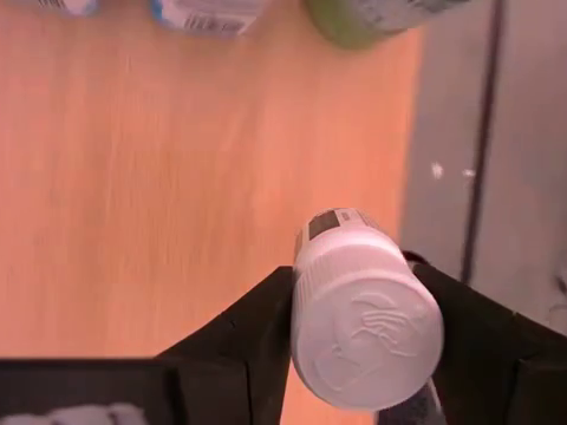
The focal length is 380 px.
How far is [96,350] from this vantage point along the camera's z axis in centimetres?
15.1

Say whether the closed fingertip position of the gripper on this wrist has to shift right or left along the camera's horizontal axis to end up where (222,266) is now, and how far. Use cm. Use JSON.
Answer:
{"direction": "left", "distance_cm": 4.5}

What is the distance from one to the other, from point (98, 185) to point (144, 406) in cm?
12.3

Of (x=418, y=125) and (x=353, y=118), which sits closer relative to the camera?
(x=353, y=118)

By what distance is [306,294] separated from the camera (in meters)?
0.083

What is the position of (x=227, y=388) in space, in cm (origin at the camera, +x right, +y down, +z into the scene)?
(-0.7, 2.3, 5.1)

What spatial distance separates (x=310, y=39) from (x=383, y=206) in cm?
8.4

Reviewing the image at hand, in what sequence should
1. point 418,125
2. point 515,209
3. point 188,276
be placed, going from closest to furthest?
1. point 188,276
2. point 418,125
3. point 515,209

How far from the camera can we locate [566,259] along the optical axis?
1.915 metres

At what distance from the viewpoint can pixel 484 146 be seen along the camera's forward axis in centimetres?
158.8

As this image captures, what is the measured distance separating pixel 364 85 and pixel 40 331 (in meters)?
0.163

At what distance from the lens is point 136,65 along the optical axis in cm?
14.1

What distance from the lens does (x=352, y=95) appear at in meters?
0.172

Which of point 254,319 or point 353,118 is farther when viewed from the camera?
point 353,118

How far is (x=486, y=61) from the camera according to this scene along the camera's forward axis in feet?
4.976

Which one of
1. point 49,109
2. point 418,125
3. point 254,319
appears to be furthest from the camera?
point 418,125

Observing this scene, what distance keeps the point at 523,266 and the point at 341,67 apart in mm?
2029

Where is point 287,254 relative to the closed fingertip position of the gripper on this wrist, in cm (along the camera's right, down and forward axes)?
(-1.7, 0.0, 6.4)

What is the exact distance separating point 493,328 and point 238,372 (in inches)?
1.74

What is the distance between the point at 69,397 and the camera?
0.037 m

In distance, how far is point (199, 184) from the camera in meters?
0.155

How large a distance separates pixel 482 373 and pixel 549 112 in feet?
6.954

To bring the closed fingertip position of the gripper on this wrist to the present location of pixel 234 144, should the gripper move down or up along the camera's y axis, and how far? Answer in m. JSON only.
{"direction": "up", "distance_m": 0.046}

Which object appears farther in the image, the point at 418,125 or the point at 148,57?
the point at 418,125

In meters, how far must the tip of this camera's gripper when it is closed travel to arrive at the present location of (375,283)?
0.029

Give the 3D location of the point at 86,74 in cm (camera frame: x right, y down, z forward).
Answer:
(-6.8, -4.8, 13.7)

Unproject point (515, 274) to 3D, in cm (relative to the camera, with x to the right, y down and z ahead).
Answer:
(114.1, 30.5, 177.8)
